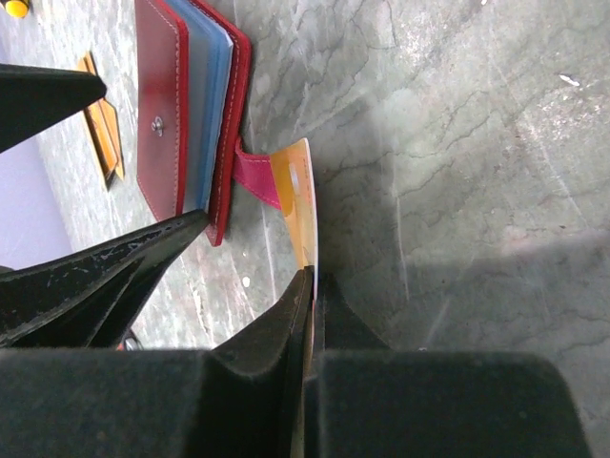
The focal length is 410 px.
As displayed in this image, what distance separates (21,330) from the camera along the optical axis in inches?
5.01

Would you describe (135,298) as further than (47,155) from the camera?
No

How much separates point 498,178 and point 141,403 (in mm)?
86

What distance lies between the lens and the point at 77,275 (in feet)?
0.483

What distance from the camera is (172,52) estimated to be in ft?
0.508

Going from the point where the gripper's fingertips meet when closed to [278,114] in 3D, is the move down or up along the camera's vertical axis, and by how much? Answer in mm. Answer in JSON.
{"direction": "up", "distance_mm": 60}

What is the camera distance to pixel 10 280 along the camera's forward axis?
13.2 centimetres

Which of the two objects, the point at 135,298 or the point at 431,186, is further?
the point at 135,298

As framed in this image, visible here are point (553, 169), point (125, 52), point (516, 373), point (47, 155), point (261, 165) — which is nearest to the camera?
point (516, 373)

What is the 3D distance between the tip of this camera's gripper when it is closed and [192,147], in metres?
0.077

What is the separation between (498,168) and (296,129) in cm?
7.5

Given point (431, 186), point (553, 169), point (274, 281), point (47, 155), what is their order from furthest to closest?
point (47, 155) > point (274, 281) > point (431, 186) > point (553, 169)

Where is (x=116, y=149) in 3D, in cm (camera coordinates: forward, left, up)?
(32.8, 14.4, 6.1)

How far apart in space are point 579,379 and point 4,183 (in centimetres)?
81.9

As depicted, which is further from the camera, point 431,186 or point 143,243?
point 143,243

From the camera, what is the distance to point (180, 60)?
0.151 metres

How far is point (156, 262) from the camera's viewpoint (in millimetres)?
186

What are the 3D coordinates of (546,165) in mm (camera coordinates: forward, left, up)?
(82, -50, 13)

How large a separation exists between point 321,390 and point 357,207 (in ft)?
0.339

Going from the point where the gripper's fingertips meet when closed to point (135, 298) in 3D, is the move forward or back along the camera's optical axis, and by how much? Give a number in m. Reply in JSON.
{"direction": "forward", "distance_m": 0.039}

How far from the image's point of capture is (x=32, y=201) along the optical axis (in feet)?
2.318

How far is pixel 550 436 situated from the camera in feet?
0.091

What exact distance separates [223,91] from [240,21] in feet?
0.087

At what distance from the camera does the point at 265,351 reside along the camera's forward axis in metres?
0.077

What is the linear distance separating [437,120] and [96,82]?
18.3 cm

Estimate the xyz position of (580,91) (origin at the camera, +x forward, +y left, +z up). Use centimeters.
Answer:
(7.4, -5.2, 2.6)

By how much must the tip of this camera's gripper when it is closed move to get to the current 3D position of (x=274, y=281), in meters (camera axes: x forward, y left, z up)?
(0.038, 0.019, -0.006)
